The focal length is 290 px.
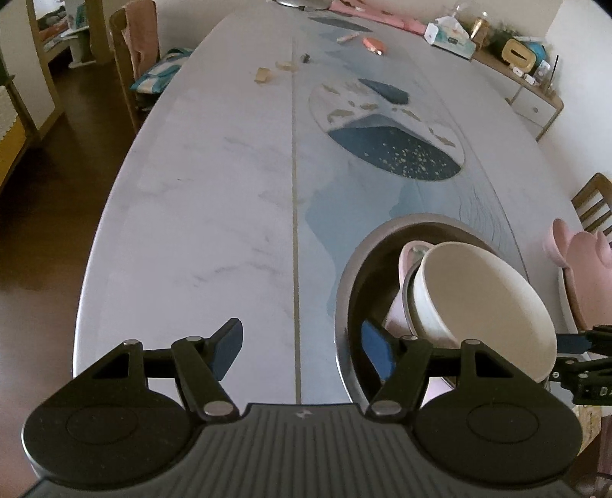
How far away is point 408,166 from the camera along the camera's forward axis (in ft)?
1.066

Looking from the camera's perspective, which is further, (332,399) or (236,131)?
(236,131)

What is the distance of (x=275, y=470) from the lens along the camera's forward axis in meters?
0.041

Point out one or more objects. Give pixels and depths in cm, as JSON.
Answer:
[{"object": "steel basin", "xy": [345, 291], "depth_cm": 17.0}]

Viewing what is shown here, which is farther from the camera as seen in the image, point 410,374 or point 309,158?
point 309,158

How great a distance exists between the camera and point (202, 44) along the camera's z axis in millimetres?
432

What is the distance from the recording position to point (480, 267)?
15.6 centimetres

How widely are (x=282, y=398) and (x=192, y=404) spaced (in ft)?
0.468

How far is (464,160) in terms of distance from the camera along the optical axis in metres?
0.360

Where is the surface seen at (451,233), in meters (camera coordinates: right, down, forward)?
(0.117, -0.017, 0.205)

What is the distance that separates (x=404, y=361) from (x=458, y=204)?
29.4cm

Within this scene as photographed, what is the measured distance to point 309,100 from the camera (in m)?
0.360

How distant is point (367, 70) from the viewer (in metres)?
0.450

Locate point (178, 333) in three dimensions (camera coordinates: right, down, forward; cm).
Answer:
(-9.4, 6.0, 19.6)

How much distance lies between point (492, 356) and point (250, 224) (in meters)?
0.214

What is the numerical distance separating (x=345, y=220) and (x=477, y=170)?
0.252 m

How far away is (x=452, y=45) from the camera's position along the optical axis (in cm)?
65.1

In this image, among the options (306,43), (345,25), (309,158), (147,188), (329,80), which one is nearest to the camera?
(147,188)
